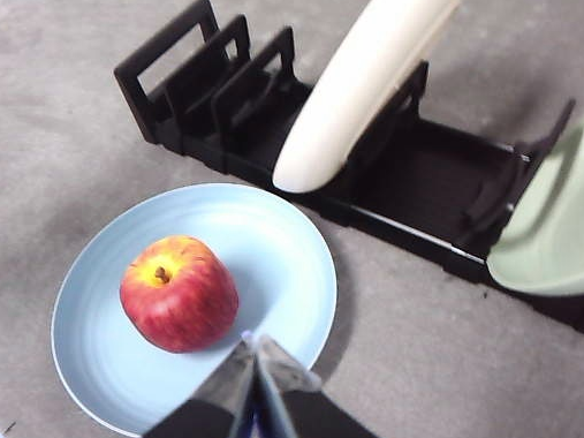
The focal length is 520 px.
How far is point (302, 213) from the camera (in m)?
0.380
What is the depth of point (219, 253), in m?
0.402
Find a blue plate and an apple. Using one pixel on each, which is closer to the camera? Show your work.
Blue plate: pixel (126, 382), depth ≈ 34.8 cm
Apple: pixel (176, 289), depth ≈ 30.3 cm
Comparison: 30.3 < 34.8
Closer to the camera: apple
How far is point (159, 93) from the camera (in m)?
0.448
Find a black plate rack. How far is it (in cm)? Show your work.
Pixel: (425, 186)
Edges: (352, 225), (423, 62)
Apparent span = √((423 − 352)² + (225 − 62)²) = 178 px
Real span ≈ 12.6 cm
Depth = focal length × real span / apparent span = 520 × 12.6 / 178 = 36.8 cm
